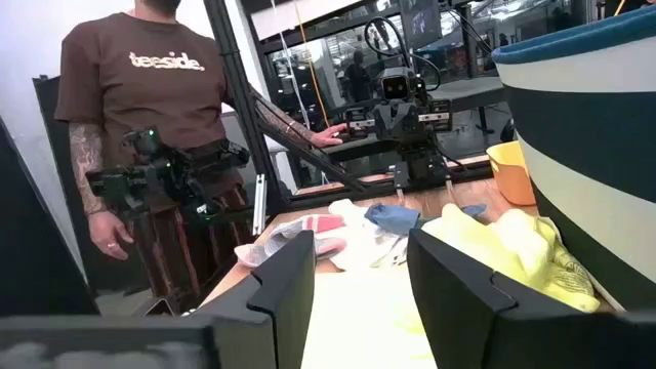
The point at (109,77) is at a depth of 31.2 inches.
Measured point to point, the point at (109,77) and the point at (279,97) are 116.5 inches apart.
Going straight from the point at (281,141) to the point at (636,250) covers 26.4 inches.
